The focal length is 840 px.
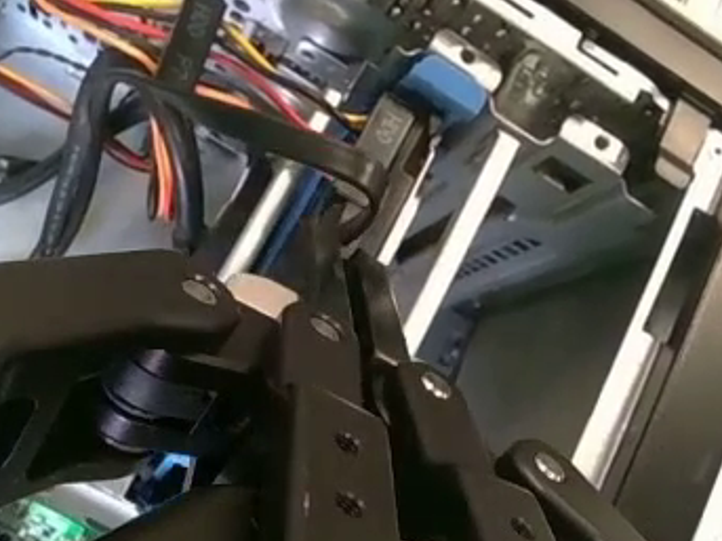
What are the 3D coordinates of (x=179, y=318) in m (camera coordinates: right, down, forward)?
(-0.022, 0.006, 0.101)

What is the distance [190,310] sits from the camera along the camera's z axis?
0.104 meters

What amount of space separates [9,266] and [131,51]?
9.5 cm

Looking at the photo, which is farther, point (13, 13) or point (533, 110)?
point (13, 13)

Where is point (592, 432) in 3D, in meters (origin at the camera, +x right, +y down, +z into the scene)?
(0.047, 0.033, 0.171)

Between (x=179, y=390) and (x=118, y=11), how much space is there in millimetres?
99

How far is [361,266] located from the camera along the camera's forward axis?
0.157 metres

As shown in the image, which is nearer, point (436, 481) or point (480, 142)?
point (436, 481)

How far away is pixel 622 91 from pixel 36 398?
143mm

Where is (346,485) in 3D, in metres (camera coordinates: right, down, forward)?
(-0.002, 0.022, 0.084)

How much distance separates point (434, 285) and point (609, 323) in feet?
0.189

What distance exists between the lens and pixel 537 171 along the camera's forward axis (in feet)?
0.688

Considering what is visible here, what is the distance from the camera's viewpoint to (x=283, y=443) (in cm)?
8.8

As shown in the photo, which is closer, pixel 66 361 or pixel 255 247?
pixel 66 361

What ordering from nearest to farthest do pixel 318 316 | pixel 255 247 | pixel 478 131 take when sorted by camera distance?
pixel 318 316, pixel 255 247, pixel 478 131

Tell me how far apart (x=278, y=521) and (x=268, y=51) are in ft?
0.652

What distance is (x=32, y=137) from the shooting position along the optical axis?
12.08 inches

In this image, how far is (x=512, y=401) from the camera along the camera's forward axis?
253mm

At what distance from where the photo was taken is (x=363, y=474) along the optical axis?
0.087 meters

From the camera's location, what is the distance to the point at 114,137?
0.296 meters

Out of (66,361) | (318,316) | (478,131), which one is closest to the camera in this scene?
(66,361)

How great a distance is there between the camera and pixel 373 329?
5.35 inches

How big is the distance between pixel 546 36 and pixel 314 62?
0.071m
